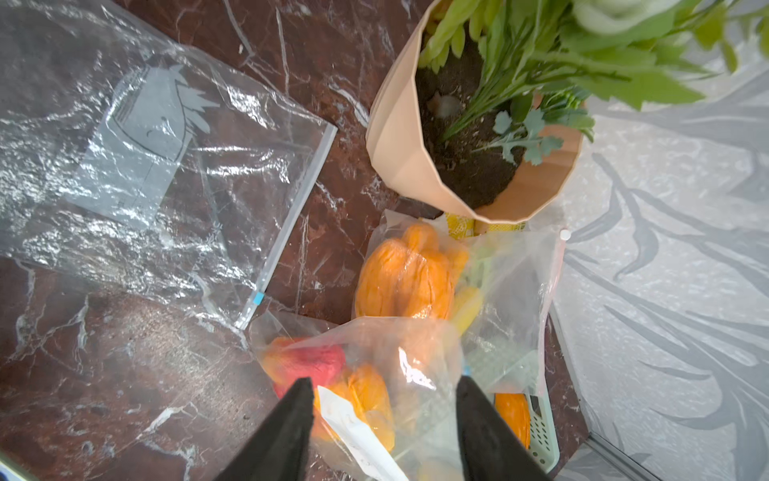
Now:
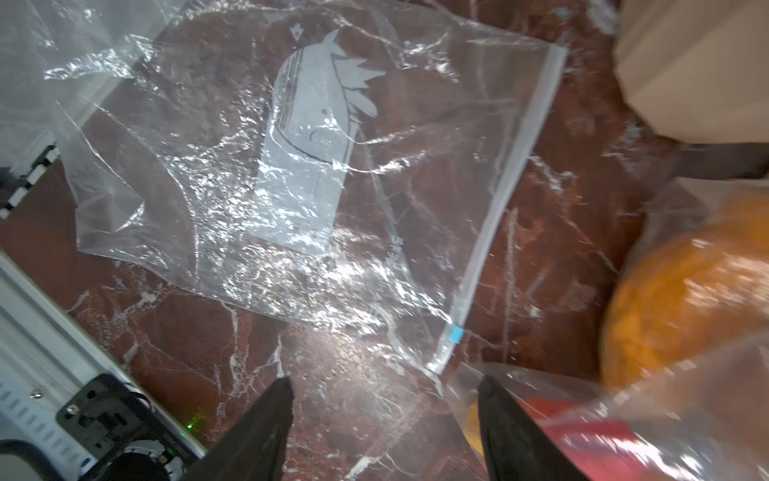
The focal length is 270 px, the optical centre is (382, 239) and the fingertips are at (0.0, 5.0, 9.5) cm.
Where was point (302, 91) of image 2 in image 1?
[144, 98]
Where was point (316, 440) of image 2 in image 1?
[116, 397]
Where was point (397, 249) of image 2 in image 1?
[217, 232]
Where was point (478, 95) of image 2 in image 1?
[286, 138]
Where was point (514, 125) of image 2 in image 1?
[308, 163]
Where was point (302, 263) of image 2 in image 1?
[123, 233]
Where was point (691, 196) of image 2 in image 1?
[386, 219]
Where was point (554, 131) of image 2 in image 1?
[333, 172]
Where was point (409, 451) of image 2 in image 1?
[212, 398]
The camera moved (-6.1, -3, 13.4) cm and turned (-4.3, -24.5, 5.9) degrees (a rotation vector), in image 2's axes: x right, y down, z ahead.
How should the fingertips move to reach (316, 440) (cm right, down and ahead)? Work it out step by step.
Match in image 1: (116, 397)
Lens distortion: small
With the camera's turn undone = (116, 397) rotated by (4.3, 24.5, -5.9) degrees = (299, 353)
Parallax in y = 353 − 440 = -87 px
Pixels from centre = 353 − 239 = 114 px
Depth = (focal length × move down − pixels from centre × move ahead) ÷ parallax = (270 × (-3) − 114 × 13.4) ÷ (-87) = (-810 − 1527.6) ÷ (-87) = -2337.6 ÷ (-87) = 26.9 cm
Right of the camera ≈ -6.7 cm
Down from the camera ≈ 18.8 cm
Offset = (right, down, depth) − fingertips = (-6.7, 18.8, 26.9) − (0.0, 5.0, 9.5) = (-6.7, 13.8, 17.4) cm
Is that point where the fingertips would close? no
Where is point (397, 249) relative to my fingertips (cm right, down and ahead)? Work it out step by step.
Match in image 1: (217, 232)
Lens distortion: small
With the camera's turn undone = (217, 232) rotated by (4.3, 24.5, -5.9) degrees = (348, 223)
Parallax in x = 348 − 397 = -49 px
Pixels from centre = 348 − 382 = -34 px
Depth = (focal length × move right − pixels from centre × move ahead) ÷ parallax = (270 × (-6.1) − (-34) × 13.4) ÷ (-49) = (-1647 − (-455.6)) ÷ (-49) = -1191.4 ÷ (-49) = 24.3 cm
Right of the camera = (x − centre x) × depth ÷ focal length = (397 − 382) × 24.3 ÷ 270 = 1.4 cm
Down from the camera = (y − centre y) × depth ÷ focal length = (249 − 239) × 24.3 ÷ 270 = 0.9 cm
Offset = (right, down, depth) − fingertips = (1.4, 0.9, 24.3) − (0.0, 5.0, 9.5) = (1.4, -4.1, 14.8) cm
Is that point where the fingertips would close? no
